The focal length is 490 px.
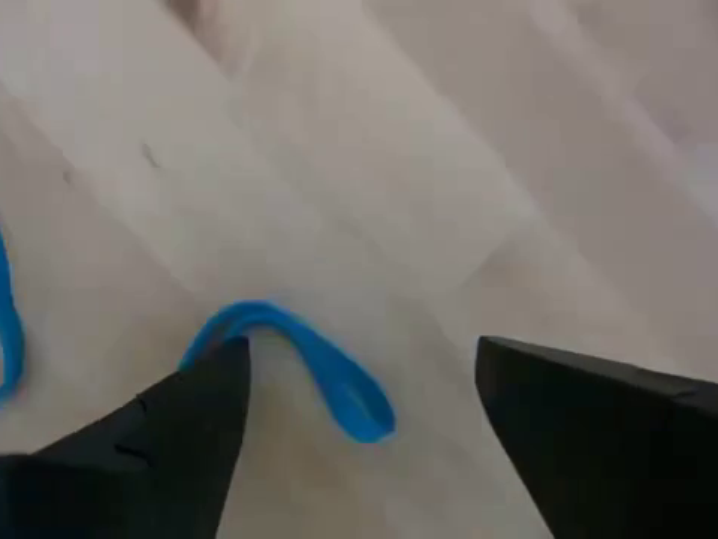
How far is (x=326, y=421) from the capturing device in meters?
0.12

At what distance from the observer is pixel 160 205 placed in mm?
118

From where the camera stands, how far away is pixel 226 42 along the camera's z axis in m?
0.13

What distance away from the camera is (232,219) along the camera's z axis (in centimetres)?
12.2

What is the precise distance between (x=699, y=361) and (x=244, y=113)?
15.1 cm

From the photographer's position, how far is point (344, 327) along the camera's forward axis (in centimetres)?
12.5

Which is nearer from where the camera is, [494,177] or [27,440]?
[27,440]

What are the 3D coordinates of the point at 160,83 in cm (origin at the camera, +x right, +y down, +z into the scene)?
(-5.2, -4.9, 12.3)

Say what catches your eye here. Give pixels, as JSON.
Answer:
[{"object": "blue rubber bands", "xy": [326, 366]}]

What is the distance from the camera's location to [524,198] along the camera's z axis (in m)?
0.15

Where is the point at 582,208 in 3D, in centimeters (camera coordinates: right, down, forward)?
(6.7, -1.8, 15.2)

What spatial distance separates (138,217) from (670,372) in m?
0.15

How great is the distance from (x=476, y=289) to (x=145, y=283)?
87 mm

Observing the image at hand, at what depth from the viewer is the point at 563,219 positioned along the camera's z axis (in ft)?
0.49

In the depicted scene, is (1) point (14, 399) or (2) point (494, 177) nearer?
(1) point (14, 399)

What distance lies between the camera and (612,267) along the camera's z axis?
0.15 m

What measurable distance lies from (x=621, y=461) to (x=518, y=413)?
25mm

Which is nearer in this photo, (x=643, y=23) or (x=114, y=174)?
(x=114, y=174)
